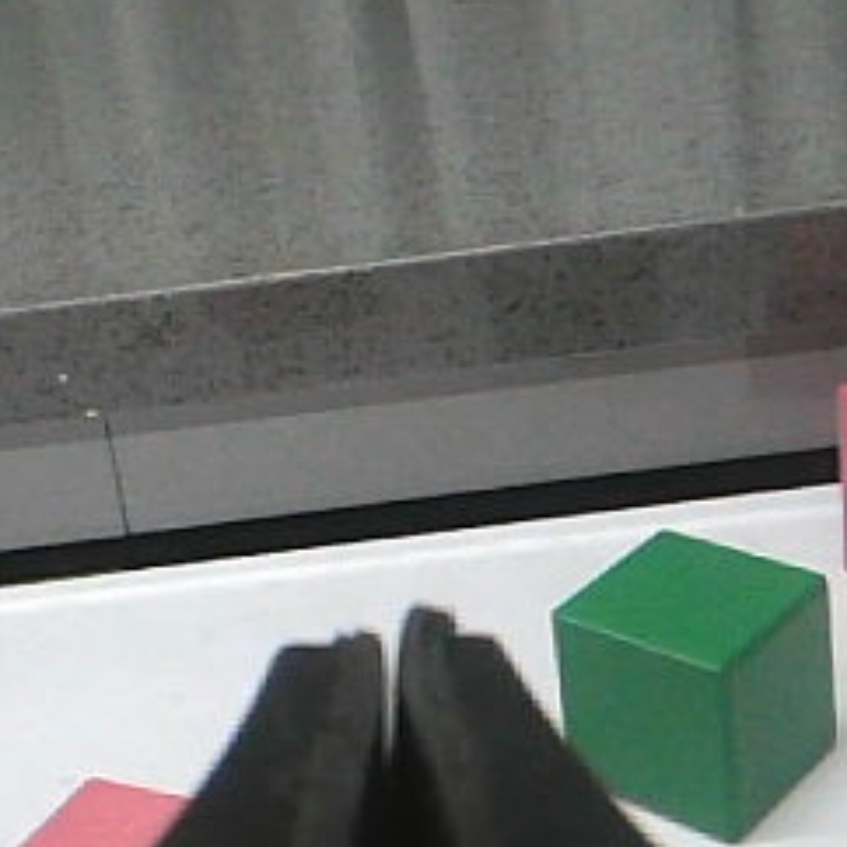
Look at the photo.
Grasp planning: width of the green cube at (691, 673) in millimetres? Tell me briefly.
In reality, the green cube at (691, 673) is 66 mm wide.
The green cube at (691, 673) is how far from the camera in millimetres? Tell me briefly.
From the viewpoint of this photo, the green cube at (691, 673) is 394 mm away.
